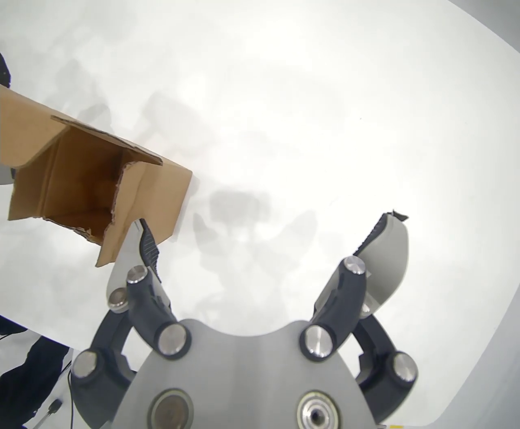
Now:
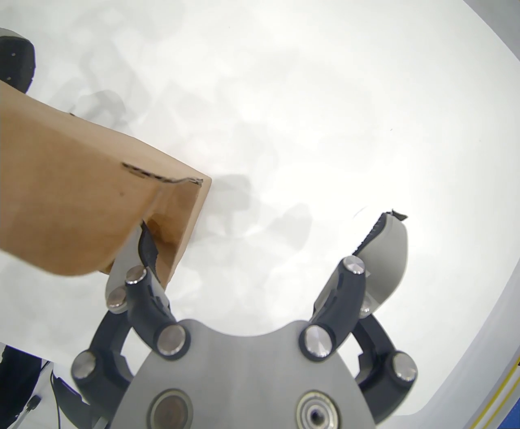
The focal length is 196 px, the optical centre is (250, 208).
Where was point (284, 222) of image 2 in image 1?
[264, 213]
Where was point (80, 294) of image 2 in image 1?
[87, 282]
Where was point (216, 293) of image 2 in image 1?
[204, 283]
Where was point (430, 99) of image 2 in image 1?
[404, 89]
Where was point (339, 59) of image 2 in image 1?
[305, 62]
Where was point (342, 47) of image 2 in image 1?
[307, 51]
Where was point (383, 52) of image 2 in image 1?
[349, 50]
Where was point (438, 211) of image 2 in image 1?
[427, 199]
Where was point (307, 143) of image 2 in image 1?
[281, 139]
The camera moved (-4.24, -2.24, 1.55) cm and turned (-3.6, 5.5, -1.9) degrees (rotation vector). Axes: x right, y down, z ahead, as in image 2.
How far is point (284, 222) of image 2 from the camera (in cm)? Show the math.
Match in image 1: (264, 213)
Lens distortion: small
Corrected for the turn = (264, 213) rotated by (3.6, -5.5, 1.9) degrees = (245, 201)
Disparity in x = 245 − 284 = -39 px
Pixels from centre = 245 − 250 = -5 px
Depth = (focal length × move right − pixels from centre × move ahead) ÷ disparity = (196 × (-4.24) − (-5) × 1.55) ÷ (-39) = (-831.04 − (-7.75)) ÷ (-39) = -823.29 ÷ (-39) = 21.1 cm
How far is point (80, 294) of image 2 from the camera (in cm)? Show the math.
Match in image 1: (87, 282)
Lens distortion: small
Corrected for the turn = (87, 282) rotated by (3.6, -5.5, 1.9) degrees = (54, 268)
Disparity in x = 54 − 80 = -26 px
Pixels from centre = 54 − 250 = -196 px
Depth = (focal length × move right − pixels from centre × move ahead) ÷ disparity = (196 × (-4.24) − (-196) × 1.55) ÷ (-26) = (-831.04 − (-303.8)) ÷ (-26) = -527.24 ÷ (-26) = 20.3 cm
